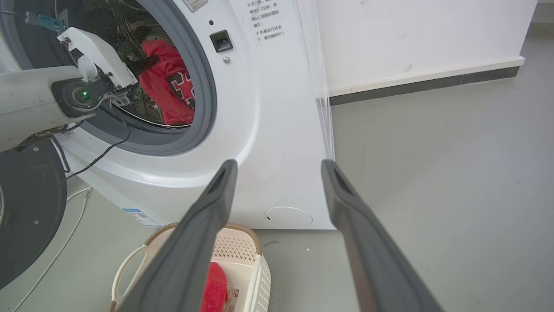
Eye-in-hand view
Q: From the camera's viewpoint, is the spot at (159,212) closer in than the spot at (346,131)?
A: yep
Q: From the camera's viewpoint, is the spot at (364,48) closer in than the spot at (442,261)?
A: nope
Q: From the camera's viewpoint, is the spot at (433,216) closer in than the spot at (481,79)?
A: yep
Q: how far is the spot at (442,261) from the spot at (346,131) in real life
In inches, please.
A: 19.6 inches
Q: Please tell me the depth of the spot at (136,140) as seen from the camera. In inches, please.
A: 17.2 inches
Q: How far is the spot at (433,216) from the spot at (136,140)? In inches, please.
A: 27.5 inches
